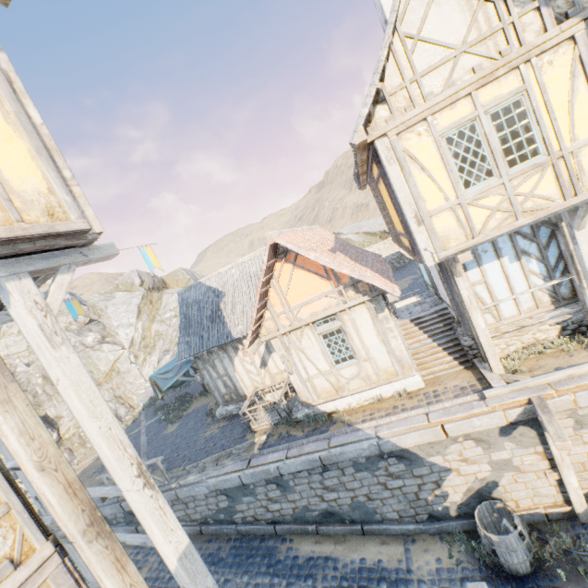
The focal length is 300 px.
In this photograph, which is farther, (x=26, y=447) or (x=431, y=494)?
(x=431, y=494)

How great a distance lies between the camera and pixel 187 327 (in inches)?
571

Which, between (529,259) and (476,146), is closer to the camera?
(476,146)

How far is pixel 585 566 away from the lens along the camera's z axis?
643 cm

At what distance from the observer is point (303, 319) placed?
9.70 meters

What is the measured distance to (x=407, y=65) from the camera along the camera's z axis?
5945mm

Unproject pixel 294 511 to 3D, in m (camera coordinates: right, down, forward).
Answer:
(0.01, 6.97, 9.45)

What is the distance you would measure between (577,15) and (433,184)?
341 centimetres

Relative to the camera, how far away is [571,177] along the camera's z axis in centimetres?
577

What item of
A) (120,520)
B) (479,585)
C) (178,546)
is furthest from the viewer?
(120,520)

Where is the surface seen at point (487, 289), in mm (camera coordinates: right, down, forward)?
(5636, -132, 8565)

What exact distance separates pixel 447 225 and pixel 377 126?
2.63m

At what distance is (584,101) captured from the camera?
18.0 feet

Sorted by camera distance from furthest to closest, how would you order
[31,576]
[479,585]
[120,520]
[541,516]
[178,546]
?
[120,520] > [541,516] > [479,585] > [178,546] > [31,576]

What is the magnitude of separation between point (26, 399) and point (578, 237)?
10449 mm

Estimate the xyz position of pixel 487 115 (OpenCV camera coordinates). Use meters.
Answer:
(3.87, -3.55, 5.88)

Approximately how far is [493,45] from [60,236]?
7956 millimetres

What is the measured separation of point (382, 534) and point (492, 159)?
10354 mm

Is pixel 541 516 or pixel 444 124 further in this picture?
pixel 541 516

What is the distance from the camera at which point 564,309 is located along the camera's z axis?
792 centimetres

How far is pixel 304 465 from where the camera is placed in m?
8.79

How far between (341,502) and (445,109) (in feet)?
34.9

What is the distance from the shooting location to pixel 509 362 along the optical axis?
26.9ft
